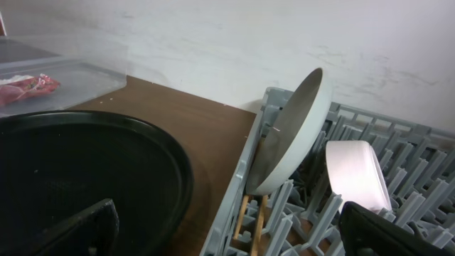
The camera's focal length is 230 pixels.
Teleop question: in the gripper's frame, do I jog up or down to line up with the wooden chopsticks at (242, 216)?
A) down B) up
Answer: A
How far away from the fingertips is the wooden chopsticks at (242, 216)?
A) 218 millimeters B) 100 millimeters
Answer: A
